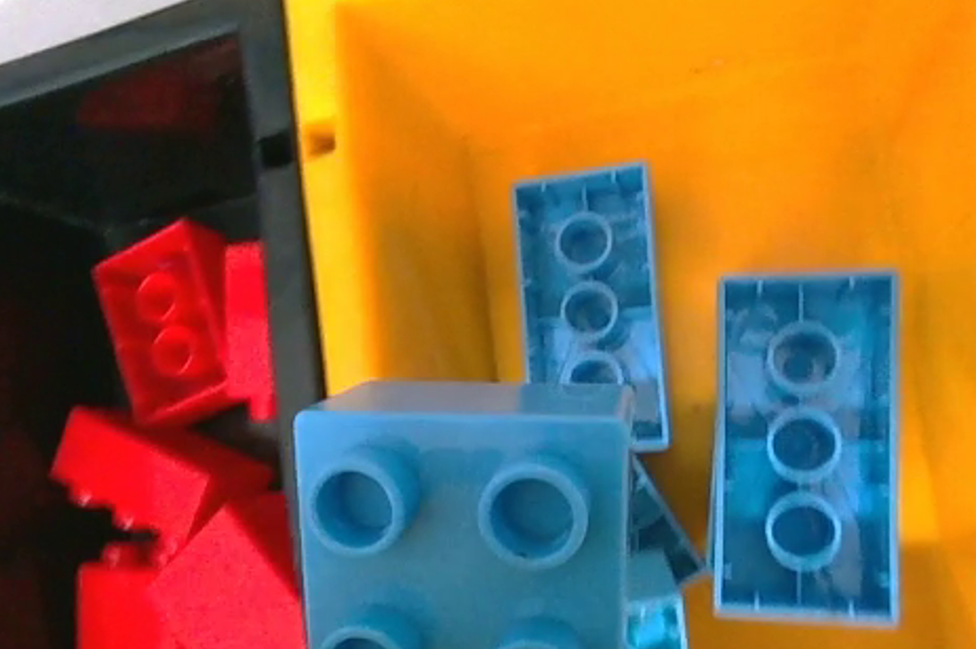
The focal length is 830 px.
- Scanning the image left to right, which of the blue brick located at (804,443) or the red lego located at (159,289) would the arm reach last?
- the blue brick
- A guess about which side of the red lego located at (159,289) the blue brick located at (804,443) is on turned out incorrect. Which side was guessed, right or left?
- left
- Flicking between left and right images of a stereo camera here, which would appear to jump more: the red lego located at (159,289) or the blue brick located at (804,443)?
- the blue brick
- If the true camera distance of the blue brick located at (804,443) were mistakenly recorded as the distance of the red lego located at (159,289), would the recorded value for the red lego located at (159,289) be too high or too low?
- too low
